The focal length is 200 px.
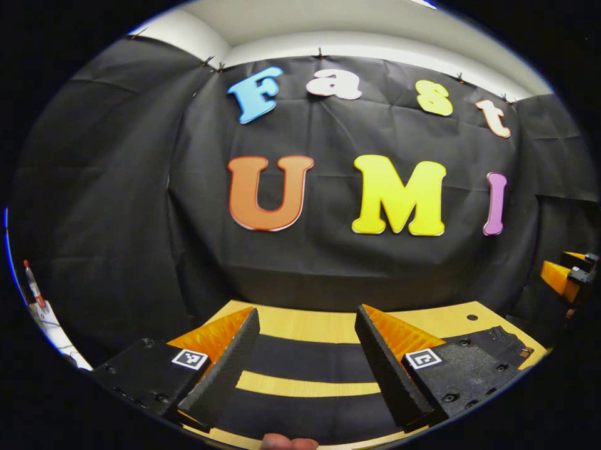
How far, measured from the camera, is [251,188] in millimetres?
724

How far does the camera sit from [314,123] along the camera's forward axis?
0.701 m

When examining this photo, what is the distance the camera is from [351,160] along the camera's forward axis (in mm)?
685

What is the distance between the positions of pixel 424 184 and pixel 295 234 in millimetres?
542

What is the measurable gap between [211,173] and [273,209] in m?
0.308

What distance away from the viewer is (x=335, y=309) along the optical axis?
713 millimetres

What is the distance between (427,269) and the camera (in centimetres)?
65.7

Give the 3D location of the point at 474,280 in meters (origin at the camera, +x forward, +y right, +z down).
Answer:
(0.642, 0.816, 0.295)

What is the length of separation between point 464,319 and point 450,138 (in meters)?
0.893

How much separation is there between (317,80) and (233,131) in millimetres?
468

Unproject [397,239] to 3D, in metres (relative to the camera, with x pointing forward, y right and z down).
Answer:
(0.670, 0.355, 0.058)

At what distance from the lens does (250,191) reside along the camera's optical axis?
72.4 centimetres

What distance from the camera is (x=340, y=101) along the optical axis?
68.1cm

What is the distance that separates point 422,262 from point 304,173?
59.3cm

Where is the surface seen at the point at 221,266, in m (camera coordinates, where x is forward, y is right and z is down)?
(0.738, -0.313, 0.185)

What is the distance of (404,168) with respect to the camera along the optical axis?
662 millimetres

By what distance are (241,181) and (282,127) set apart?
0.966 feet

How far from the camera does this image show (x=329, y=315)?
643 millimetres
